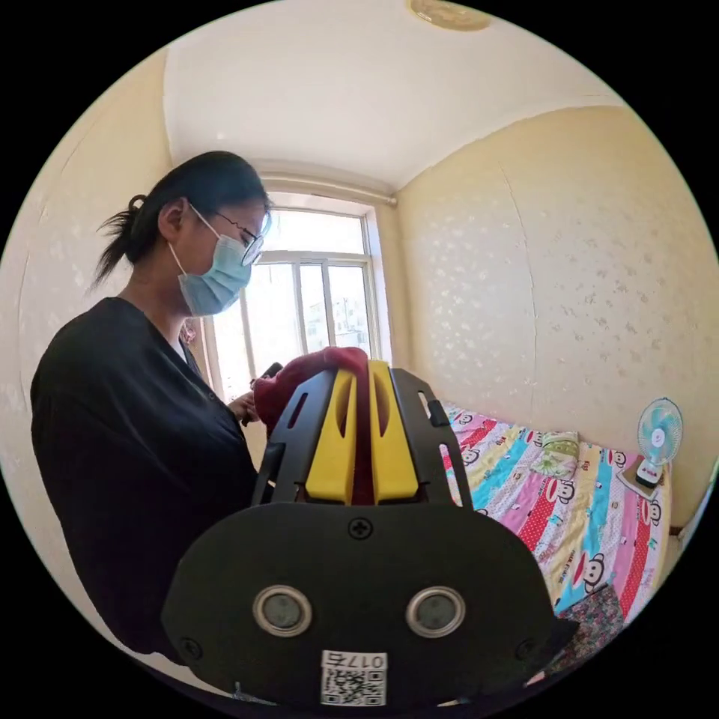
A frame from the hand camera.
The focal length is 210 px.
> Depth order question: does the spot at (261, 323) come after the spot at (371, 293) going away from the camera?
Nope
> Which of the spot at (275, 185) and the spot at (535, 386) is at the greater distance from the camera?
The spot at (275, 185)
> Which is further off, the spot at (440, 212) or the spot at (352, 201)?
The spot at (352, 201)
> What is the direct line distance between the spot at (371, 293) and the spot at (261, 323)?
Roughly 4.5 feet
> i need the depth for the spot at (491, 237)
Roughly 4.6 feet
